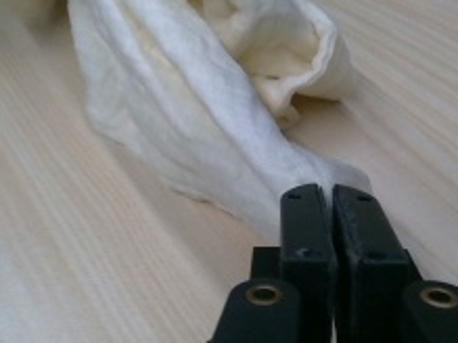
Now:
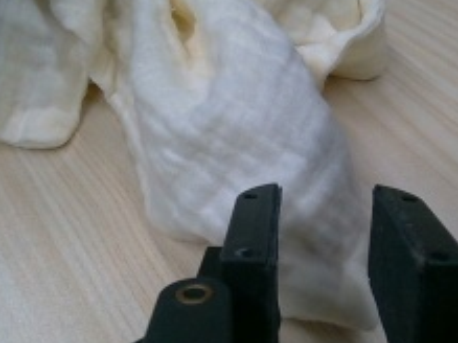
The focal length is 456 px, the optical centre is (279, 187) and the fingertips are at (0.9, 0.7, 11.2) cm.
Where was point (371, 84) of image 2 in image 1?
[354, 99]
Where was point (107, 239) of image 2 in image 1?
[110, 250]
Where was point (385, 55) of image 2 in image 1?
[354, 77]
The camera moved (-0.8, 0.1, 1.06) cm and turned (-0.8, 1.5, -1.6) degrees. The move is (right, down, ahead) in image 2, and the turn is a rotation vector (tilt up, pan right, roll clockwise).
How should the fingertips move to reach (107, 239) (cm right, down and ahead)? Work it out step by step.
Match in image 1: (110, 250)
Lens distortion: small
Corrected for the turn = (110, 250) rotated by (0.8, -1.5, 1.6) degrees = (95, 239)
Disparity in x = 95 - 107 = -12 px
Pixels from centre = 95 - 279 = -184 px
Depth = (focal length × move right - pixels from centre × move ahead) / disparity = (456 × (-0.8) - (-184) × 1.06) / (-12) = (-364.8 - (-195.04)) / (-12) = -169.76 / (-12) = 14.1 cm
Right of the camera = (x - centre x) × depth / focal length = (107 - 279) × 14.1 / 456 = -5.3 cm
Down from the camera = (y - centre y) × depth / focal length = (239 - 187) × 14.1 / 456 = 1.6 cm
From the fingertips = (right, down, depth) - fingertips = (-5.3, 1.6, 14.1) - (0.9, 0.7, 11.2) = (-6.2, 0.9, 2.9) cm
Is that point where the fingertips would close? no
